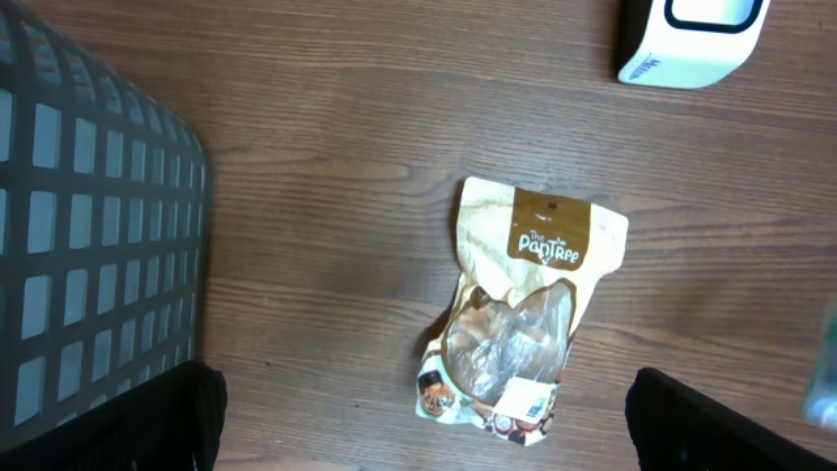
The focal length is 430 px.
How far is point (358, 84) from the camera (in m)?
0.39
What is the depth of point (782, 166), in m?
0.40
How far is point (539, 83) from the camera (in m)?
0.39
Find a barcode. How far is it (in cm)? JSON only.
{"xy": [536, 407], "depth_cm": 37.3}
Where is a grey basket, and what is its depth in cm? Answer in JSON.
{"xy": [106, 169], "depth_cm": 22.4}
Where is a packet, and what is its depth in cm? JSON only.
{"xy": [539, 241], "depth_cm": 35.3}
